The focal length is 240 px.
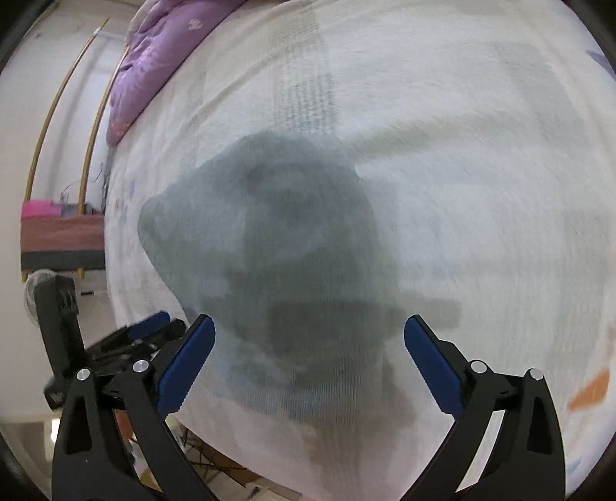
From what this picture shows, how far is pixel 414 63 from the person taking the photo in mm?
138

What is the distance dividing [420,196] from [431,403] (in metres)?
0.15

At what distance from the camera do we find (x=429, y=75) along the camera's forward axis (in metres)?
0.13

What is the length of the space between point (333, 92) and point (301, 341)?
220mm

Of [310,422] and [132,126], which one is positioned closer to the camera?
[310,422]

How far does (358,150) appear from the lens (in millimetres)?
164

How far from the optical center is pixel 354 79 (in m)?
0.17

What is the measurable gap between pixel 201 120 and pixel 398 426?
0.44 meters

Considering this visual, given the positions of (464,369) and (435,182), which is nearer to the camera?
(464,369)

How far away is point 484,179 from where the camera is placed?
0.385ft

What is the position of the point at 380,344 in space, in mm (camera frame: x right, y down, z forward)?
(51, 66, 152)

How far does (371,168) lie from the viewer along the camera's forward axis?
0.16 meters

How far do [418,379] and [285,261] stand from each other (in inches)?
5.28

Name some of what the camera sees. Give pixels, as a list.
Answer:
- fan (30,296)

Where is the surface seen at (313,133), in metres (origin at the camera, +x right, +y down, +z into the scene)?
(0.005, -0.101, 0.186)

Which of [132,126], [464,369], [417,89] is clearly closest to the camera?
[464,369]

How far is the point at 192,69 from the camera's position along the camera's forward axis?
1.112 feet

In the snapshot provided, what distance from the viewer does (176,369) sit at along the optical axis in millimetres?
67
